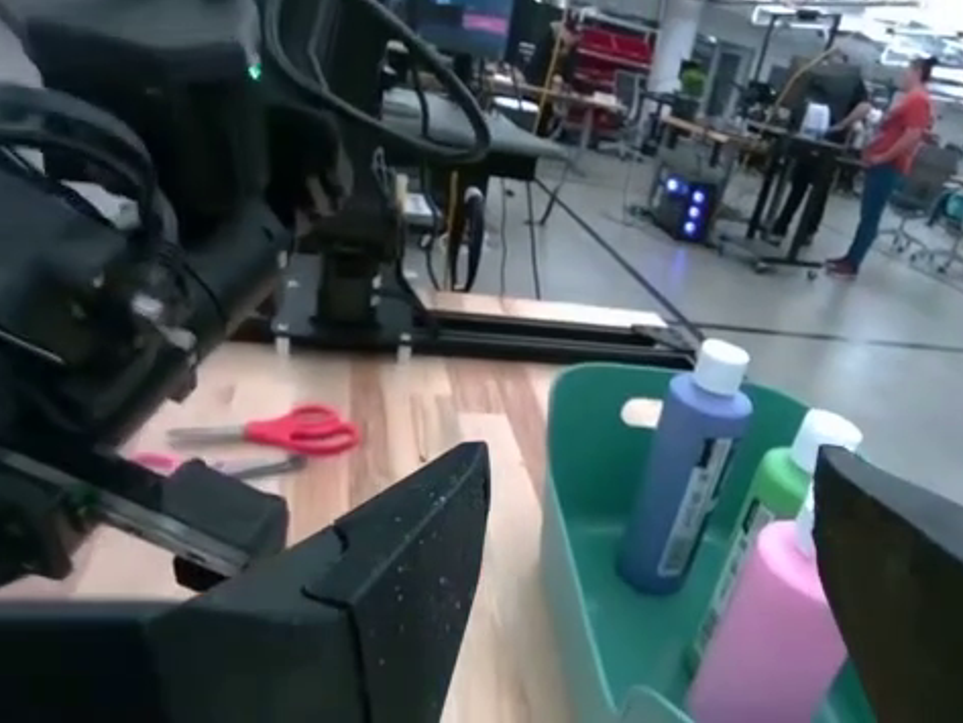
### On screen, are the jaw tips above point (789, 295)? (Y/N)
N

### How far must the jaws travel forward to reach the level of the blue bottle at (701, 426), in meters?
0.234 meters

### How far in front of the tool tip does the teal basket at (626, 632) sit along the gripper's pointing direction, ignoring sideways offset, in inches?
8.3 inches

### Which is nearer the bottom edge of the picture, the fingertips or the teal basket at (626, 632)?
the teal basket at (626, 632)

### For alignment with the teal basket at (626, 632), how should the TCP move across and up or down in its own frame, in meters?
right 0.014 meters / down 0.233 meters

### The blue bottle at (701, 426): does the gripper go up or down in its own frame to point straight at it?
down

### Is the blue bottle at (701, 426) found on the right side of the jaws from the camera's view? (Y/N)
Y

